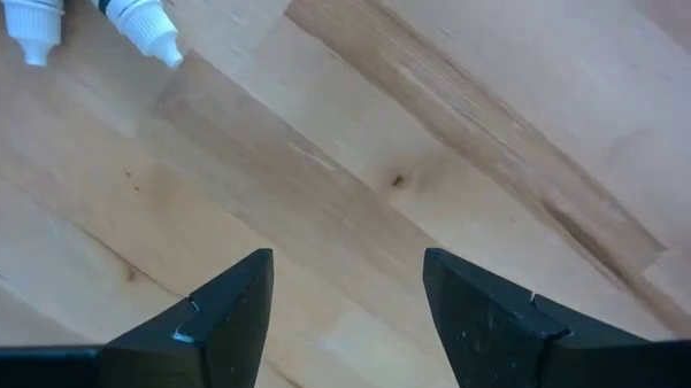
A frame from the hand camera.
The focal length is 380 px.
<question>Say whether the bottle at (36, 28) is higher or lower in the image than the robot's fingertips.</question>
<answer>In the image, the bottle at (36, 28) appears higher than the robot's fingertips.</answer>
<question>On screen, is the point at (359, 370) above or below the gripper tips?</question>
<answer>The point at (359, 370) appears below the gripper tips in the picture.</answer>
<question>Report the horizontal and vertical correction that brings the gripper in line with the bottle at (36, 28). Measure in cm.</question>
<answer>The lateral and vertical move bringing the gripper in line with the bottle at (36, 28) is 10.6 cm to the left and 6.8 cm up.</answer>
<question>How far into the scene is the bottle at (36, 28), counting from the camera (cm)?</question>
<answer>The camera depth at the bottle at (36, 28) is 12.4 cm.</answer>
